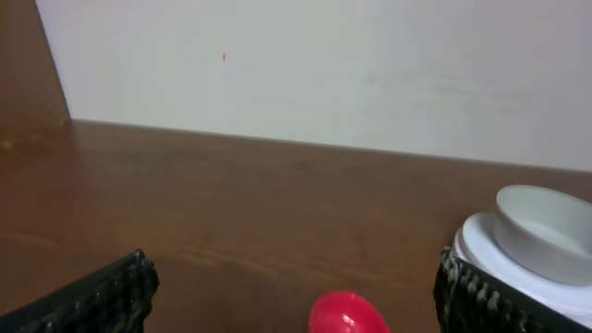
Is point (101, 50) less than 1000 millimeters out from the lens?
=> yes
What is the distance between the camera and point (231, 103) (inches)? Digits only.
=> 22.8
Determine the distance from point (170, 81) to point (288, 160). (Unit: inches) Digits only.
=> 10.6
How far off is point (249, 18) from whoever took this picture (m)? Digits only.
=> 0.510
